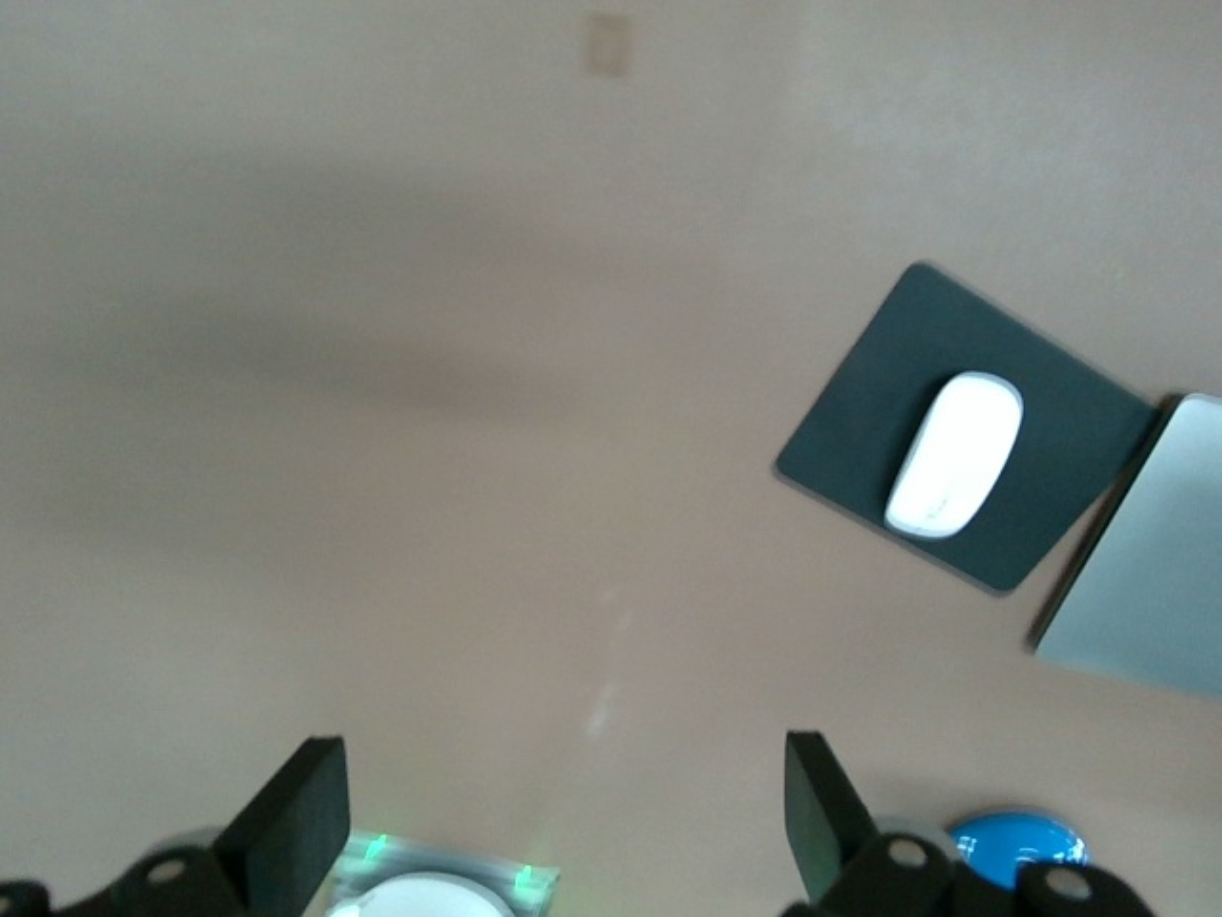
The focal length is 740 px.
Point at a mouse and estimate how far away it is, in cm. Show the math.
Pixel: (953, 453)
Opposite edges: (916, 536), (996, 377)
Size in pixels = sqrt((996 - 916)^2 + (536 - 377)^2) = 178 px
Real size ≈ 11.3 cm
Distance = focal length * real size / size in pixels = 740 * 11.3 / 178 = 47.0 cm
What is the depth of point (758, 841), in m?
0.64
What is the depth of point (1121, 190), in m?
0.42
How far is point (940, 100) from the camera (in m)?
0.40
